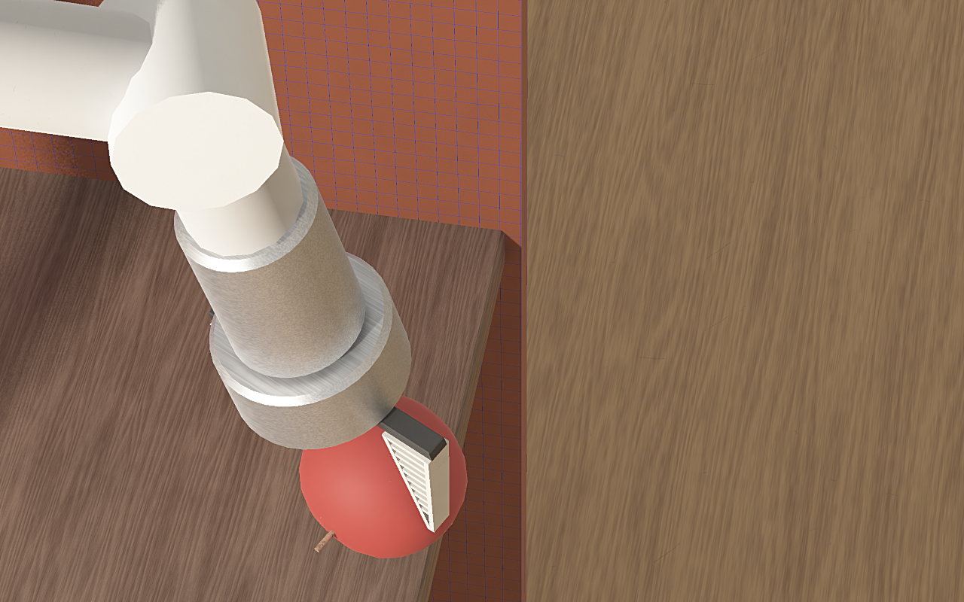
Query: Is point <382, 20> or is point <654, 190> the farther one from the camera?
Result: point <654, 190>
Query: Estimate the camera's range to point <773, 533>. Use cm. A rough figure will do. Number only.
Result: 252
Query: I want to know how far point <941, 34> is from point <25, 86>. Use cm. A rough figure will do. Number only.
Result: 198
Query: Distance of point <140, 169> from the lens, in cm? A rough figure will do. Number only.
Result: 102
Query: Give me the depth of point <25, 86>. Use cm. A rough figure will do. Number only.
Result: 100
